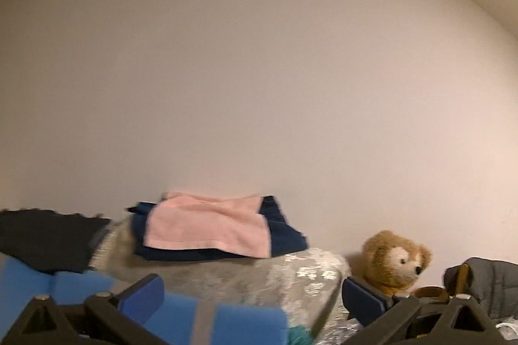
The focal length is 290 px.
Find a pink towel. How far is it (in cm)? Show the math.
Position in the image: (185, 221)
Opposite edges: (148, 216), (268, 228)
Span in the image = sqrt((268 - 148)^2 + (228 - 216)^2) = 121 px
Physical span ≈ 30.6 cm
Distance = focal length * physical span / span in the image = 290 * 30.6 / 121 = 73.3 cm
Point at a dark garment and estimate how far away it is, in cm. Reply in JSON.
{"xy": [52, 242], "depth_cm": 64.4}
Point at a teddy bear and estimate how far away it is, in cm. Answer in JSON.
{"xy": [389, 262], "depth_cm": 76.4}
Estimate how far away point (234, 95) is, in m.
0.816
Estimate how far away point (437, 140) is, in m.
0.851
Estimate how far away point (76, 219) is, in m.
0.743
